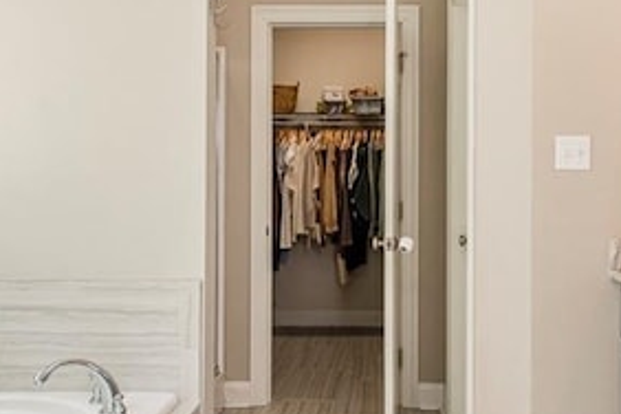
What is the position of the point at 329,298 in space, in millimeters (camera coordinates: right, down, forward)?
(172, 736, 5064)

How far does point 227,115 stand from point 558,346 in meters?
2.01

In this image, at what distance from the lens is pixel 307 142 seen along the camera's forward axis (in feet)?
15.1

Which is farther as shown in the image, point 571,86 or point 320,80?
point 320,80

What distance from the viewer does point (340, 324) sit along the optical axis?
5.02 metres

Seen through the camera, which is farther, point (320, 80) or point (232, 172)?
point (320, 80)

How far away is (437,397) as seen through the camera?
3.20 m

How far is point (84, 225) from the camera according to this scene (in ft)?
7.00

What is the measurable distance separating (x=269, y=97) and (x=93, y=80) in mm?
1260

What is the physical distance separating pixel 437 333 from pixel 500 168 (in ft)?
4.50

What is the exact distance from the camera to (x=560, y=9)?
76.9 inches

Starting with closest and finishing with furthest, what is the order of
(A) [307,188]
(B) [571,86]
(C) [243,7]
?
(B) [571,86], (C) [243,7], (A) [307,188]

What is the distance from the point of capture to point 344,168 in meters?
4.58

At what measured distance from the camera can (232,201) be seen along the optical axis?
10.7ft

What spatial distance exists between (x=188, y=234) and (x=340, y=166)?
2603 mm

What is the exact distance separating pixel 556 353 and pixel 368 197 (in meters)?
2.61

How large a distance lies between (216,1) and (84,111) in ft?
2.00

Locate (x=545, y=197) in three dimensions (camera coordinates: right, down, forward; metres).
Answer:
(0.78, -0.04, 1.99)

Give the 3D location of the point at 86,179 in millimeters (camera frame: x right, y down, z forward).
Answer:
(-748, -99, 2126)

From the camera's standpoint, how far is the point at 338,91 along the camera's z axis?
467 centimetres

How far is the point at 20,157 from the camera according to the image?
214 cm

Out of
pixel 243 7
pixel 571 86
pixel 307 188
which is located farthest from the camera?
pixel 307 188
